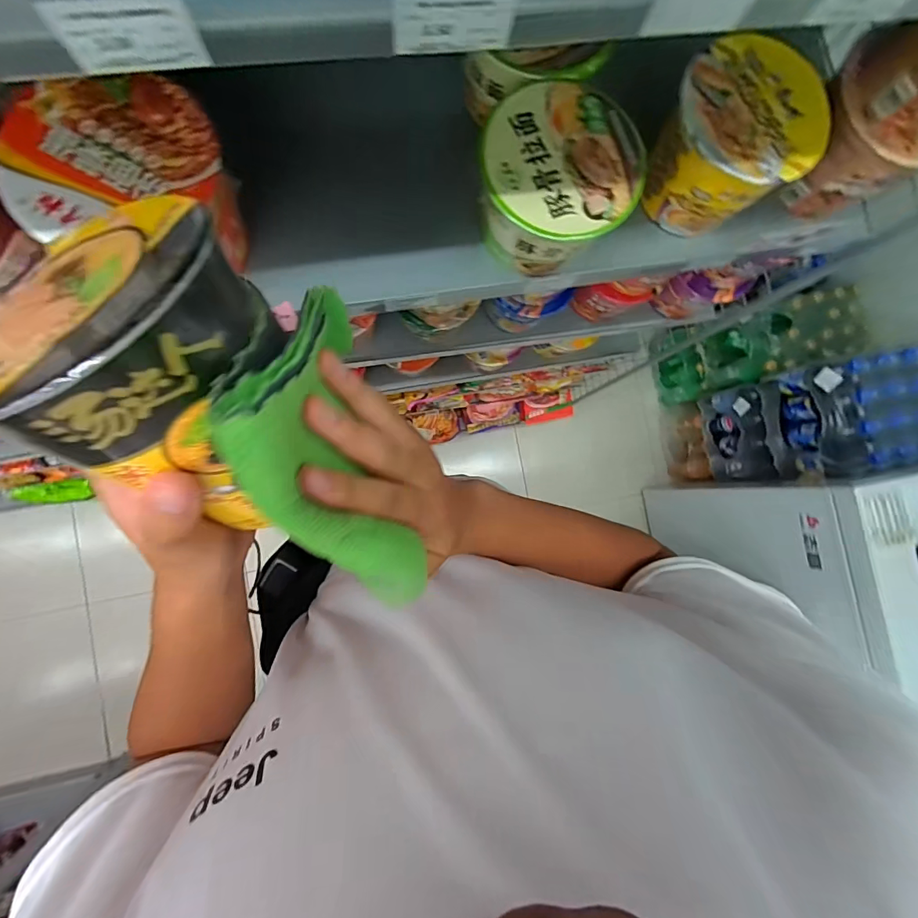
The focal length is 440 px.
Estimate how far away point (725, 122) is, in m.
0.38
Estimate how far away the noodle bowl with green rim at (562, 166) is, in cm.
40.8
